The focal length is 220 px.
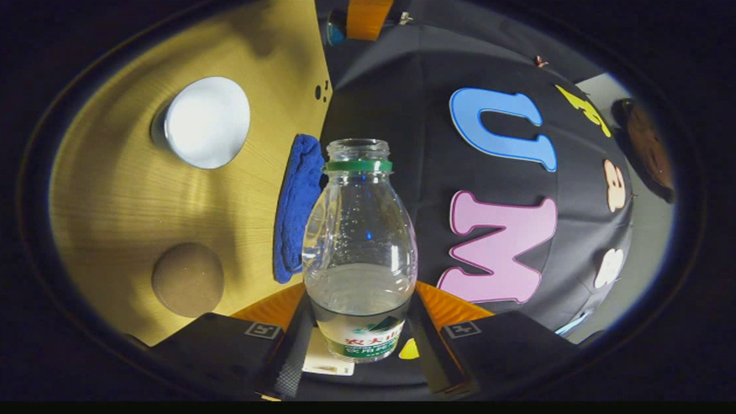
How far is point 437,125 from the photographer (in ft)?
1.696

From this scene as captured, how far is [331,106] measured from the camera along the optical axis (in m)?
0.557

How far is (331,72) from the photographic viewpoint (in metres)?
0.495

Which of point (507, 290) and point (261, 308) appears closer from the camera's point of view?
point (261, 308)

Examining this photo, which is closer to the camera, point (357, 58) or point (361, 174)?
point (361, 174)

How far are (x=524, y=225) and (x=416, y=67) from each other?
587 millimetres

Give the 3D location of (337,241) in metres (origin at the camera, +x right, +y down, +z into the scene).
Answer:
(-0.015, 0.019, 0.099)

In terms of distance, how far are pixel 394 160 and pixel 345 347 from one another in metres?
0.503

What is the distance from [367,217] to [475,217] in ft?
1.584

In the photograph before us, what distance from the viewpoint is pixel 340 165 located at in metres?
0.101

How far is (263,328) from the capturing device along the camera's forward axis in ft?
0.233

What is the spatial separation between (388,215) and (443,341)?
2.91 inches

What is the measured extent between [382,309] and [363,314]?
1.1 centimetres

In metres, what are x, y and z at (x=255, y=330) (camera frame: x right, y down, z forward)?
(-0.049, 0.062, 0.068)

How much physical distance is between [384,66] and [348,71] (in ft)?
0.351

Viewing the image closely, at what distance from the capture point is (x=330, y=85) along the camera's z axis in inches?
20.54

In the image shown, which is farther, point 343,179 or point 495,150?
point 495,150

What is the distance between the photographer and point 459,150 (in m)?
0.505

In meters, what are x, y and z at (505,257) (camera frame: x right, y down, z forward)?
(0.381, 0.157, 0.474)

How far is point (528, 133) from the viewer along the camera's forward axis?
1.556ft

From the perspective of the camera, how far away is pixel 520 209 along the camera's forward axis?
1.542 feet
